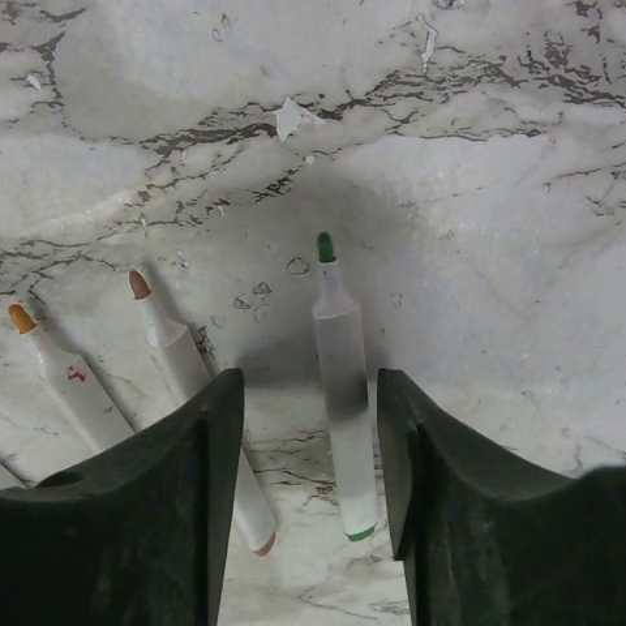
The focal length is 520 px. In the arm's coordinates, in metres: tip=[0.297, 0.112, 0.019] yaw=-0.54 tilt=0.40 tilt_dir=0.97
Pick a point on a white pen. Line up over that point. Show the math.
White pen: pixel (69, 381)
Going straight down, the gripper lands at: (311, 369)
Offset right in the picture ≈ -0.067 m
Offset up in the picture ≈ 0.003 m
Picture right, in the arm's axes = (cos(yaw), sin(yaw)) = (cos(-0.54), sin(-0.54)) = (0.858, -0.514)
Picture up, in the arm's axes = (-sin(yaw), cos(yaw)) = (0.514, 0.858)
Move = offset right · picture right + offset up · picture up = -0.067 · (0.858, -0.514) + 0.003 · (0.514, 0.858) = (-0.056, 0.037) m
New position = tip + move = (0.297, 0.112) + (-0.056, 0.037) = (0.241, 0.149) m
Distance to move = √((-0.056)² + 0.037²) = 0.067 m
Lined up to begin with (within 0.02 m)? 0.067 ≥ 0.02, so no
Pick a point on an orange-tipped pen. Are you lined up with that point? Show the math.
Orange-tipped pen: pixel (21, 318)
Going straight down, the gripper lands at: (311, 369)
Offset right in the picture ≈ -0.075 m
Offset up in the picture ≈ 0.022 m
Picture right, in the arm's axes = (cos(yaw), sin(yaw)) = (cos(-0.54), sin(-0.54)) = (0.858, -0.514)
Picture up, in the arm's axes = (-sin(yaw), cos(yaw)) = (0.514, 0.858)
Move = offset right · picture right + offset up · picture up = -0.075 · (0.858, -0.514) + 0.022 · (0.514, 0.858) = (-0.053, 0.057) m
New position = tip + move = (0.297, 0.112) + (-0.053, 0.057) = (0.244, 0.169) m
Distance to move = √((-0.053)² + 0.057²) = 0.078 m
Lined up (within 0.02 m)? 0.078 ≥ 0.02, so no
